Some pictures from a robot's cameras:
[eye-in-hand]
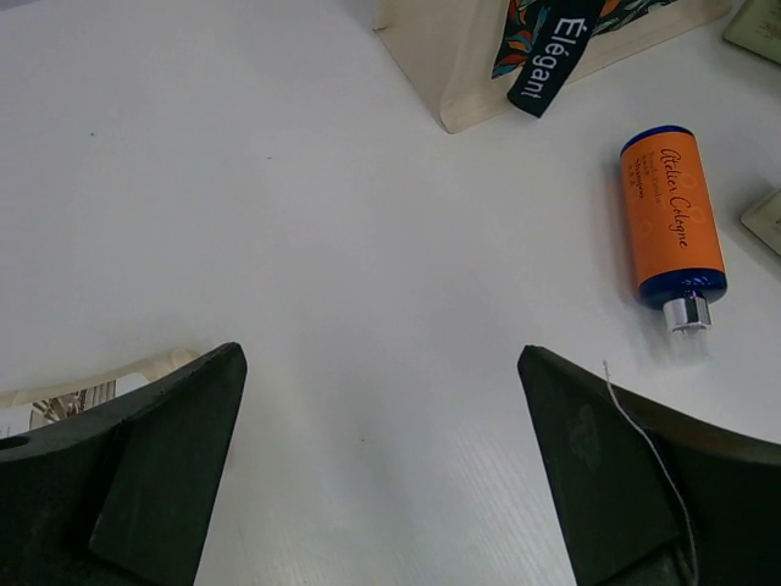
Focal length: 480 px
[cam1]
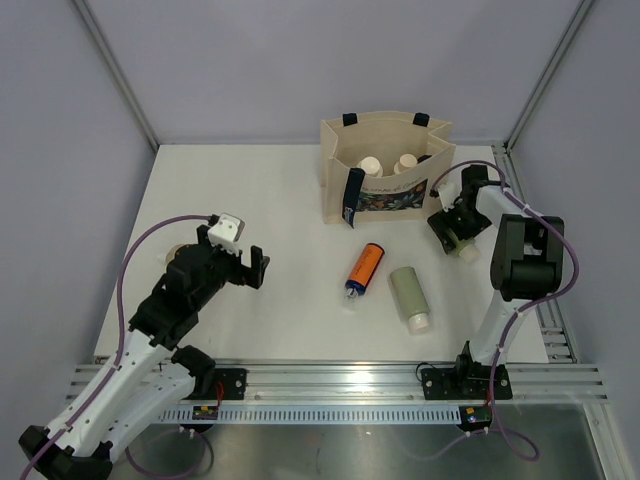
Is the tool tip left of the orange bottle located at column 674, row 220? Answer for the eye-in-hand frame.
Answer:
Yes.
